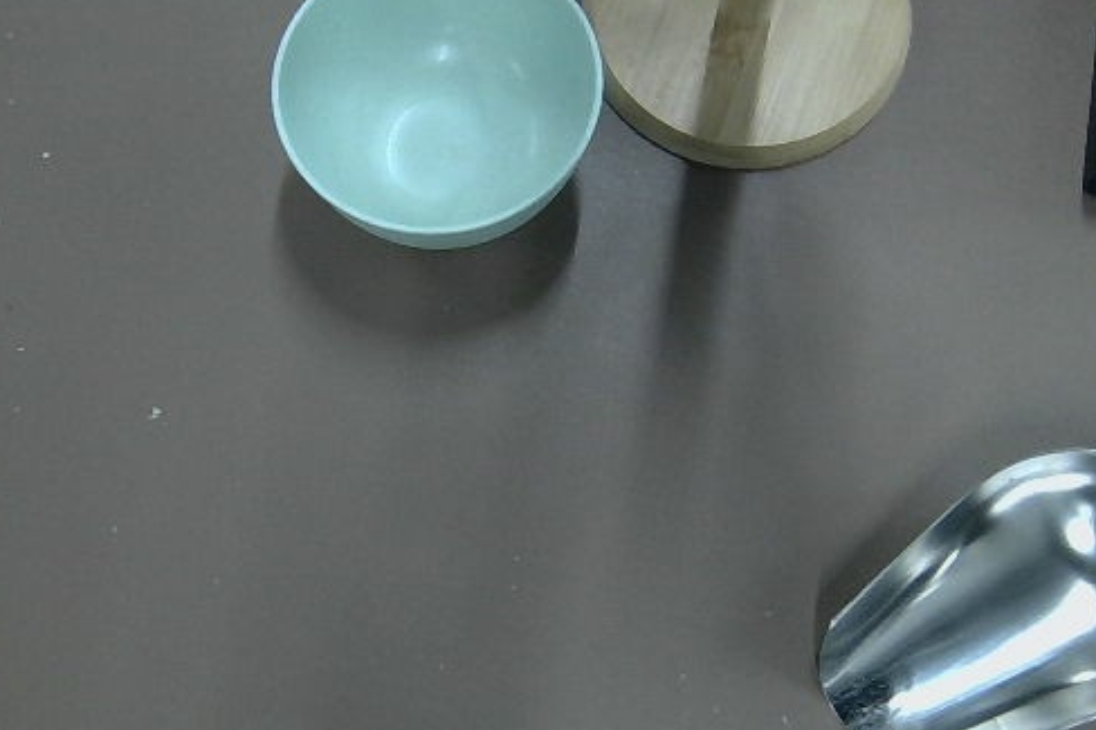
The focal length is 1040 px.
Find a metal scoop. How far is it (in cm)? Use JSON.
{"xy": [1058, 594], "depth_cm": 40.2}
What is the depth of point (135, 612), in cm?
43.6
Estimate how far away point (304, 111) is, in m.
0.43
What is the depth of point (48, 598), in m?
0.44
